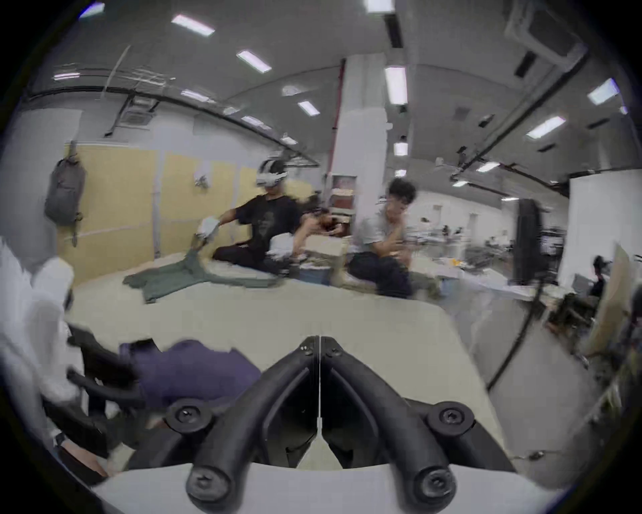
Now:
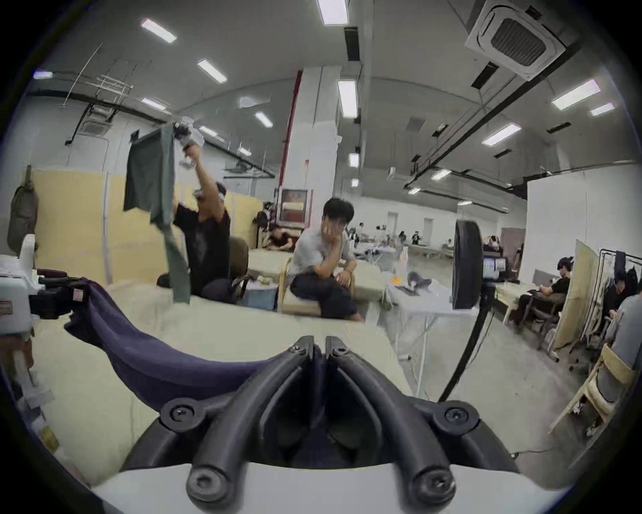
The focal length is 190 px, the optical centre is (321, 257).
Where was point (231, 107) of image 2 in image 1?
[276, 96]
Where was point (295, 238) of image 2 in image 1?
[344, 223]
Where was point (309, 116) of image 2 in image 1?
[357, 103]
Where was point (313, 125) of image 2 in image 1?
[362, 111]
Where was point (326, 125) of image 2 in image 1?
[375, 111]
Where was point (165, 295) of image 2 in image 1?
[224, 269]
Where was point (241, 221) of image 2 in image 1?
hidden
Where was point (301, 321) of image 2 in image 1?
[364, 297]
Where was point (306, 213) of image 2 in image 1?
[354, 200]
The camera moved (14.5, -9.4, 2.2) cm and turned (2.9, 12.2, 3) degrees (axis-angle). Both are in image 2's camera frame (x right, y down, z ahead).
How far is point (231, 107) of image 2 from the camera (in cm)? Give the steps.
Match in image 1: (276, 96)
Lens distortion: too large to triangulate
Depth by eye ~ 462.8 cm
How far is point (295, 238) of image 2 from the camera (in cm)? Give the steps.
Match in image 1: (344, 223)
Lens distortion: small
With the camera's turn undone = (344, 223) rotated by (-2.9, -12.2, -3) degrees = (302, 233)
Disparity in x = 302 - 295 = 7 px, too small to triangulate
Depth by eye ~ 371.5 cm
